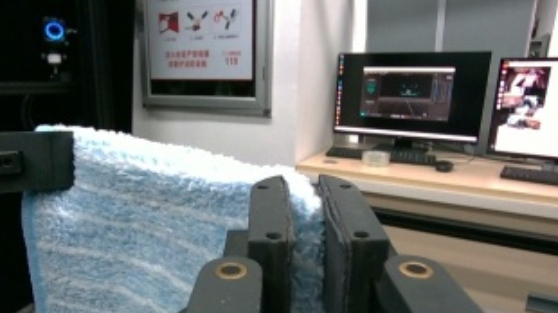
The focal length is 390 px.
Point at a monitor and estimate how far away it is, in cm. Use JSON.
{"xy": [409, 98], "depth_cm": 164.2}
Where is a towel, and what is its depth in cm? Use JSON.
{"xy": [123, 232], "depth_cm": 15.8}
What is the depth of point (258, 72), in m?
1.464
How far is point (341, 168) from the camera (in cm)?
145.4
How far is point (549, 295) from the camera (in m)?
1.209
